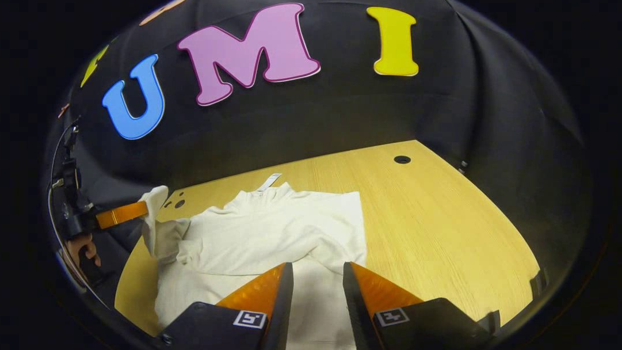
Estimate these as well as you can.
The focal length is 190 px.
[request] I'd like the distance from the camera to pixel (x=388, y=231).
[reply] About 33.5 cm
[request] I'd like the distance from the camera to the cream long-sleeved garment located at (x=267, y=234).
[reply] About 39.3 cm
[request] I'd like the distance from the camera to the wooden table located at (x=451, y=223).
[reply] About 29.8 cm
[request] I'd like the distance from the camera to pixel (x=294, y=110).
[reply] About 53.7 cm
[request] I'd like the distance from the camera to pixel (x=431, y=296).
[reply] About 18.1 cm
[request] I'd like the distance from the camera to pixel (x=274, y=222).
[reply] About 42.7 cm
[request] Does pixel (x=249, y=191) appear closer to the camera than pixel (x=461, y=200) in this picture? (yes/no)
[reply] No
[request] Could you estimate how far pixel (x=404, y=128) is from the camera?
[reply] About 63.8 cm
